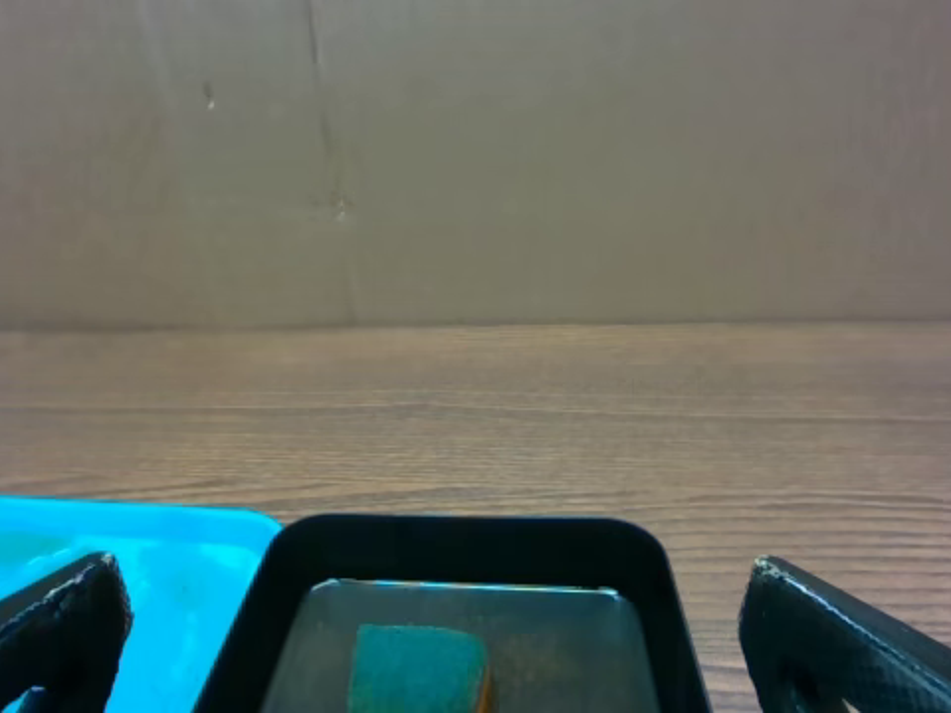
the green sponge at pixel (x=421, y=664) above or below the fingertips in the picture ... below
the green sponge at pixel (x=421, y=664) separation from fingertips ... 18.5 centimeters
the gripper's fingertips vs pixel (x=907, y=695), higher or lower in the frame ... higher
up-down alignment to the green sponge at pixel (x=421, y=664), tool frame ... down: 14.9 centimeters
